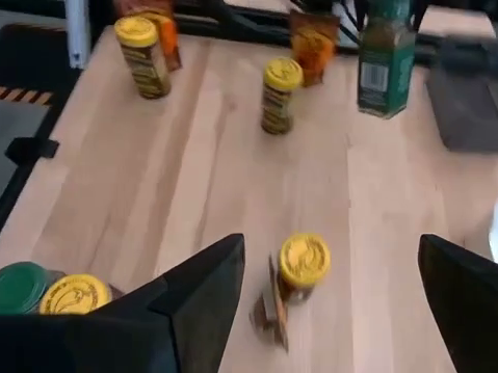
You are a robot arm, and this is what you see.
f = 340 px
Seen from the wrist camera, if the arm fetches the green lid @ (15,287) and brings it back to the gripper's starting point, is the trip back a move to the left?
no
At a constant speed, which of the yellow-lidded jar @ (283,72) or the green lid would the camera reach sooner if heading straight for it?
the green lid
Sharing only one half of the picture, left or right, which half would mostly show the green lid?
left
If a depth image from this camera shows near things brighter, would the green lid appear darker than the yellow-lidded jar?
no
